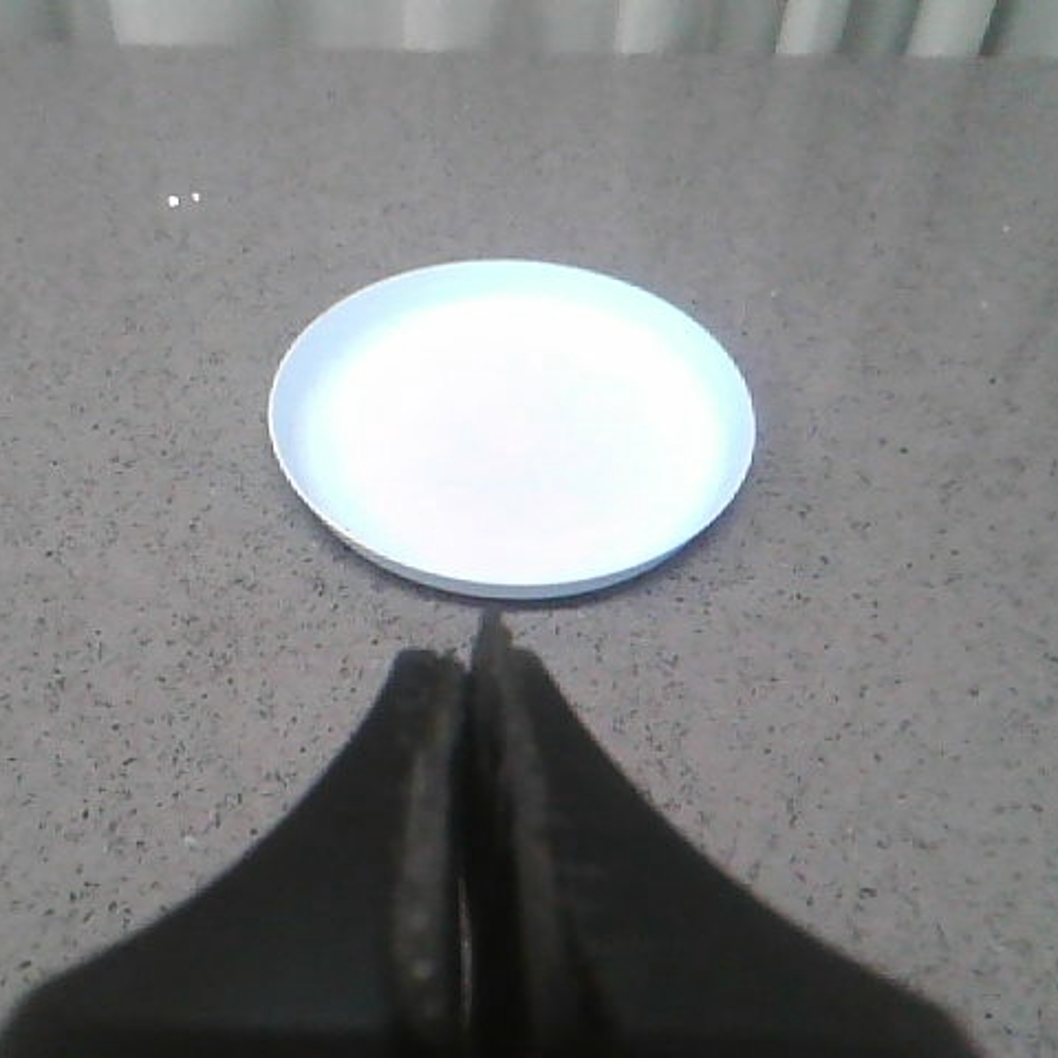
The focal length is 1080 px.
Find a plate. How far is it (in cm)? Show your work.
Pixel: (508, 428)
Opposite edges: (270, 429), (754, 429)
Size in the image = 754 − 270 = 484 px
Physical size ≈ 18.3 cm
Distance = focal length × physical size ÷ size in the image = 1080 × 18.3 ÷ 484 = 40.8 cm
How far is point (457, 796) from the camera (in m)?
0.092
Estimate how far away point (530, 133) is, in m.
0.604
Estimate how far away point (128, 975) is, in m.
0.061
